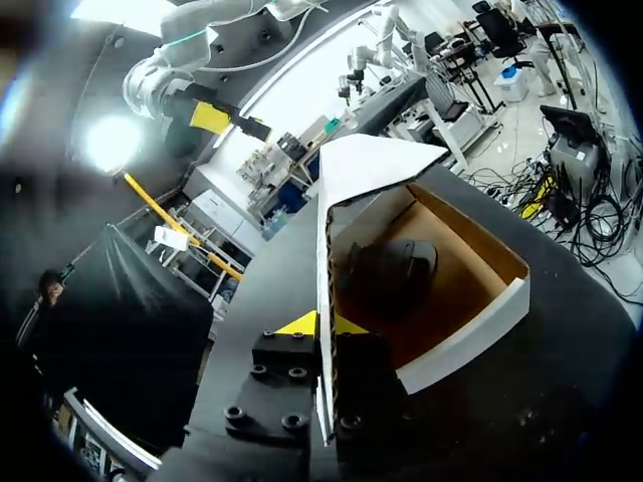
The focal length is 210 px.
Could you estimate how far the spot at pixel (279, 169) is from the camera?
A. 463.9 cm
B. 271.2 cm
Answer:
A.
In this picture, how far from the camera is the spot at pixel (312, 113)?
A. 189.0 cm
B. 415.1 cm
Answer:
B.
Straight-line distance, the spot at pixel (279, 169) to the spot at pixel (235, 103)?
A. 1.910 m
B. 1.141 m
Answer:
A.
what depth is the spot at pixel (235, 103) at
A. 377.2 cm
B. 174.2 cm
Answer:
A.
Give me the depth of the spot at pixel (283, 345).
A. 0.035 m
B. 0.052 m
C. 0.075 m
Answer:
C.
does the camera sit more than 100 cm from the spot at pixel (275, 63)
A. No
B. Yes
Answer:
B.
